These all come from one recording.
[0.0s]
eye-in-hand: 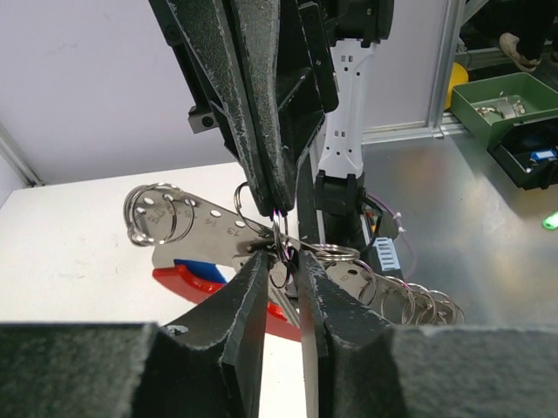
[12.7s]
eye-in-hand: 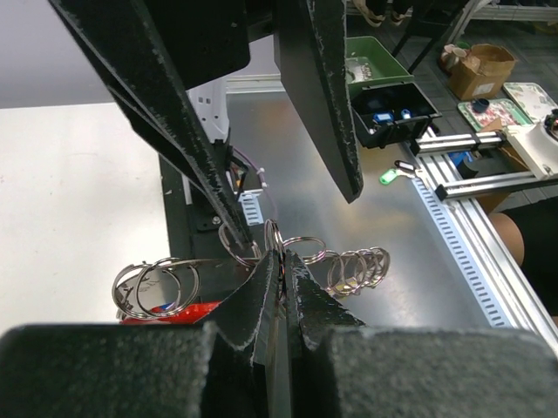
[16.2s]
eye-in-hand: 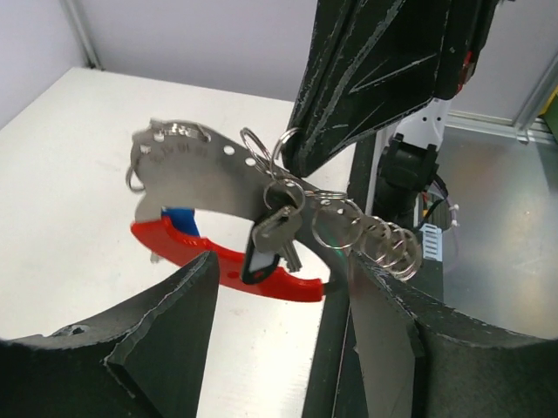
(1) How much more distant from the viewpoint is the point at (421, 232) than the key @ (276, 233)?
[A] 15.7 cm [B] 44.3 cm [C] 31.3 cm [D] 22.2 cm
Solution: [B] 44.3 cm
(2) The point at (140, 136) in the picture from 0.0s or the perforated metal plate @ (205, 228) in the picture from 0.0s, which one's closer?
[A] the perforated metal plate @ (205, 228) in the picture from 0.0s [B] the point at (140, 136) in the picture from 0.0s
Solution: [A] the perforated metal plate @ (205, 228) in the picture from 0.0s
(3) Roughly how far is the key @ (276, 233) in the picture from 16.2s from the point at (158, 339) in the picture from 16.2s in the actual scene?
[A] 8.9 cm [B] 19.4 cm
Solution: [A] 8.9 cm
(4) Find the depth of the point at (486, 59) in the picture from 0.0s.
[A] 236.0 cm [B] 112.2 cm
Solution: [A] 236.0 cm
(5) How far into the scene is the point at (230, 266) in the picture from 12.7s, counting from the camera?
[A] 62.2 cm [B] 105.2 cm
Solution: [A] 62.2 cm
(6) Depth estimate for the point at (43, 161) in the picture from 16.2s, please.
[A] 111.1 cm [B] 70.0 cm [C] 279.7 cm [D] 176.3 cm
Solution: [B] 70.0 cm
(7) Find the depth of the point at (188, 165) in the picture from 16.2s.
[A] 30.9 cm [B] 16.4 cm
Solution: [B] 16.4 cm
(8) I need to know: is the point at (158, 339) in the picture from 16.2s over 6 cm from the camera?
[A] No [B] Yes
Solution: [B] Yes
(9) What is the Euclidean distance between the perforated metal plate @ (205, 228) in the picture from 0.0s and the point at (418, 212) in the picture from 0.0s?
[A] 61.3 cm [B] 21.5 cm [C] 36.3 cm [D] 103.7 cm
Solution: [A] 61.3 cm
